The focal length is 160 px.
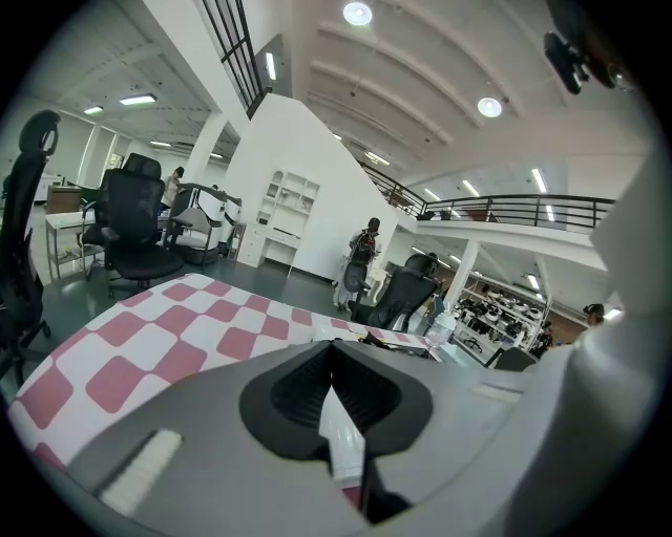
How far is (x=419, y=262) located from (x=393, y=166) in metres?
8.202

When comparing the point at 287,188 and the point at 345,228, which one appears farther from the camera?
the point at 345,228

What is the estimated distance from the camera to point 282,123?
2539 mm

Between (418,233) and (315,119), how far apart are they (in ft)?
15.345

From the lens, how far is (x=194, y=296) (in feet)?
1.045

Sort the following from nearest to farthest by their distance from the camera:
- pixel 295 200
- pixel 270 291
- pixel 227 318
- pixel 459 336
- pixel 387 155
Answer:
pixel 227 318, pixel 270 291, pixel 295 200, pixel 459 336, pixel 387 155

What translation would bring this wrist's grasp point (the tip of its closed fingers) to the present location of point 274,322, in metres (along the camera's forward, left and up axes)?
(0.271, 0.154, -0.093)

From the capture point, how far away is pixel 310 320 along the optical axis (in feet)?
1.525

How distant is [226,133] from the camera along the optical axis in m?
2.518

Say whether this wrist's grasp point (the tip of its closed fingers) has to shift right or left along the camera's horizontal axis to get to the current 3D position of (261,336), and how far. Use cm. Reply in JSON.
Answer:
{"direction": "left", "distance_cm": 16.0}

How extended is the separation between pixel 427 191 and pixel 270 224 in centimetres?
804.6

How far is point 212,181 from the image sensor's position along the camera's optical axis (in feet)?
12.877

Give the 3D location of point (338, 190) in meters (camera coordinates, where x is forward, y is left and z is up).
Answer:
(3.099, -0.152, 1.574)

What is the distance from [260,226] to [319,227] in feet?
3.866

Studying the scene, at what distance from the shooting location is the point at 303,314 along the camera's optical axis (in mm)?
485

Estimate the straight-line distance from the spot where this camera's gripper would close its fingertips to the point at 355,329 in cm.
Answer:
44.1

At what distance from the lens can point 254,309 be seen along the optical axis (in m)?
0.394

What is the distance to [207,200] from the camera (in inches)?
64.66

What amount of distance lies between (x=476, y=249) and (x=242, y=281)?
4932 mm

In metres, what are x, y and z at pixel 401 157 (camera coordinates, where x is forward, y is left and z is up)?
(6.372, -3.386, 5.219)

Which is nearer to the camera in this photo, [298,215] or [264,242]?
[264,242]

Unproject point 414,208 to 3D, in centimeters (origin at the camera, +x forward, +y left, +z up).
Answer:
(545.2, -317.5, 221.5)

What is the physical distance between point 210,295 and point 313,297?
89.45 inches

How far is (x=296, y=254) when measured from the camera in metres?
3.191

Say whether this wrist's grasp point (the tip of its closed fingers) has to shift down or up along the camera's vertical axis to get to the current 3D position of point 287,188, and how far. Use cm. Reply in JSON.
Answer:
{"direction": "up", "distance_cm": 154.5}

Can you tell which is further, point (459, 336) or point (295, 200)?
point (459, 336)

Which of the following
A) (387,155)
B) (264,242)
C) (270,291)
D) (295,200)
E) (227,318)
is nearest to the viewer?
(227,318)
